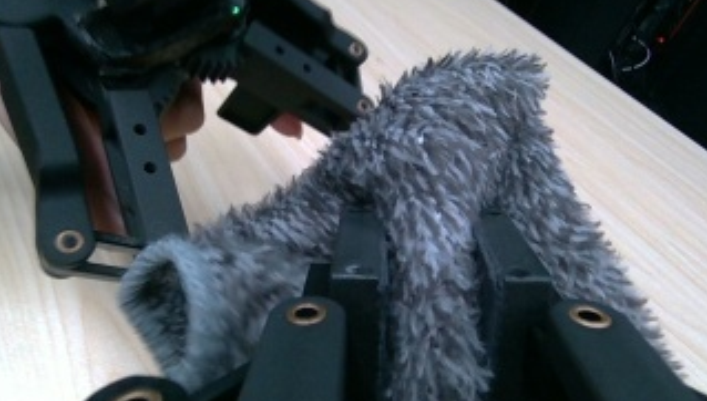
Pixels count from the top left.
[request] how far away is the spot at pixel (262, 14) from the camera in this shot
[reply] About 0.166 m.
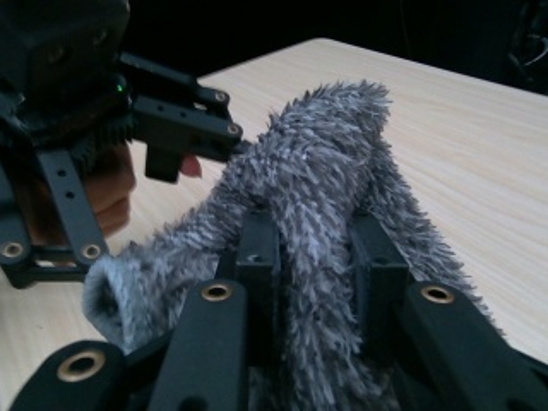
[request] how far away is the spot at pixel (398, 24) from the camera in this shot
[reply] About 1.434 m.
